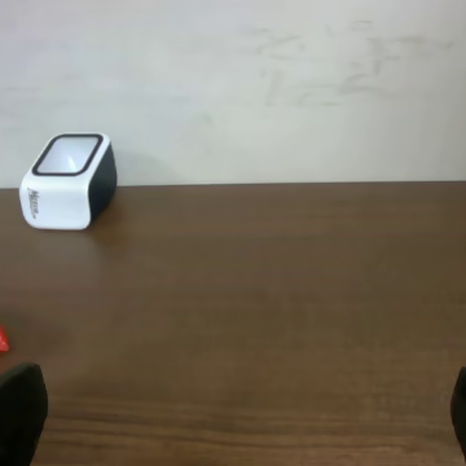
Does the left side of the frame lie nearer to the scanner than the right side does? yes
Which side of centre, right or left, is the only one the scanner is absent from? right
